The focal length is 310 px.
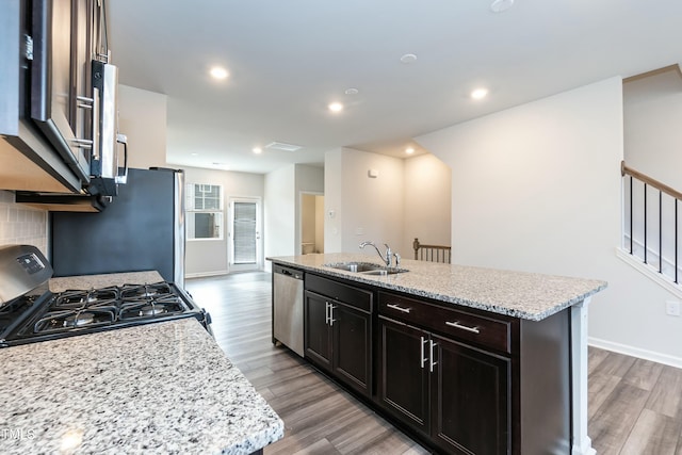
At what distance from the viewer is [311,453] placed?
1694 millimetres

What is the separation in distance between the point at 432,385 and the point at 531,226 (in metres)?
2.80

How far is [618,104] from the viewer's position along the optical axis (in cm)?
302

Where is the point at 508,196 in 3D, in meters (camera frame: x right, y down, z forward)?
(2.06, -0.38, 3.84)

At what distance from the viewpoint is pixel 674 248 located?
3.32 m

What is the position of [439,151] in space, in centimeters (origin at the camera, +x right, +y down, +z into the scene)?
(146, -112, 463)

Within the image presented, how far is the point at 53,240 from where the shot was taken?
203 centimetres

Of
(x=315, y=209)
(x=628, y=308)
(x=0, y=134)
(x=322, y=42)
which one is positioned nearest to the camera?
(x=0, y=134)

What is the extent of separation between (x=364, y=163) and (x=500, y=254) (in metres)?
2.94

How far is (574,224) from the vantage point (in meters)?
3.30

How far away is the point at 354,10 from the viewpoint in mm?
2111

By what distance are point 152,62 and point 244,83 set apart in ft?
2.61

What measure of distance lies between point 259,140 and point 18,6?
518 cm

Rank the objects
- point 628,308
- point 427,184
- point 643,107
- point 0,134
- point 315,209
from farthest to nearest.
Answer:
point 315,209 → point 427,184 → point 643,107 → point 628,308 → point 0,134

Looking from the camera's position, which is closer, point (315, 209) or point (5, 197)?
point (5, 197)

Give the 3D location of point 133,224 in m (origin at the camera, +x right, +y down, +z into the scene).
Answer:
(-1.51, -0.02, 2.28)

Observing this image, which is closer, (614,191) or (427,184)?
(614,191)

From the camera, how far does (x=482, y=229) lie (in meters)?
4.13

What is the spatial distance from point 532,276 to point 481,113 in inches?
105

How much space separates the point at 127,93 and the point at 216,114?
1.00 meters

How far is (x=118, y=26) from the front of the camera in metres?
2.24

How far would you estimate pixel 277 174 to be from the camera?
7898mm
